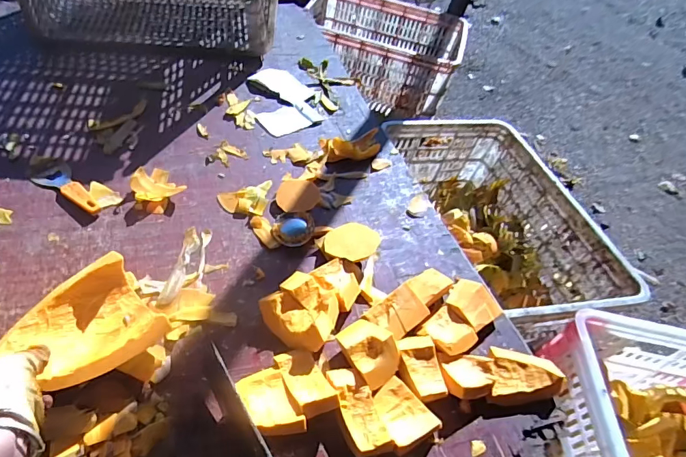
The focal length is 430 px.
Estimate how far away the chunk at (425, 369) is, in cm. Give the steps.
Edges: (410, 336), (429, 401)
Actual size ~ 8.2 cm
Size in the image = sqrt((429 - 410)**2 + (401 - 336)**2) = 68 px
Depth = focal length * actual size / size in the image = 430 * 8.2 / 68 = 51.9 cm
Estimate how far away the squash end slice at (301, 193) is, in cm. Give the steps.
Edges: (275, 195), (320, 195)
Actual size ~ 7.3 cm
Size in the image = 320 - 275 = 45 px
Depth = focal length * actual size / size in the image = 430 * 7.3 / 45 = 69.8 cm
